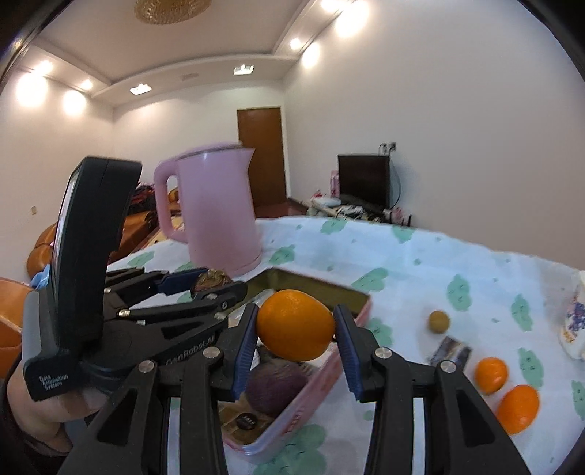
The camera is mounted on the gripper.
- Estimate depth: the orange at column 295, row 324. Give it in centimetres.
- Approx. 9.8 centimetres
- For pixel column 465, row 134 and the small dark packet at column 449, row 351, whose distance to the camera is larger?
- Pixel column 465, row 134
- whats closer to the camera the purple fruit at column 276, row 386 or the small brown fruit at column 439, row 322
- The purple fruit
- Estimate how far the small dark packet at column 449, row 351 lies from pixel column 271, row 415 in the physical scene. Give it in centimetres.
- Approx. 16.2 centimetres
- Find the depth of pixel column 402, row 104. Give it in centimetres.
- Approx. 129.4 centimetres
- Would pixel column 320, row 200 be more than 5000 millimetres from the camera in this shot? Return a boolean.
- False
